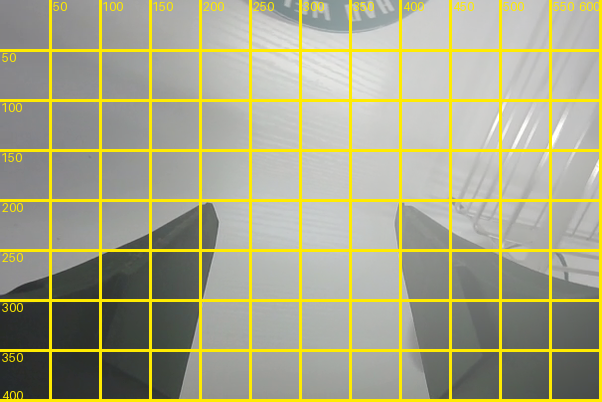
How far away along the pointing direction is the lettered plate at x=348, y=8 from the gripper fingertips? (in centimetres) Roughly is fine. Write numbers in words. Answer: Fourteen centimetres.
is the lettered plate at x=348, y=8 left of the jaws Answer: No.
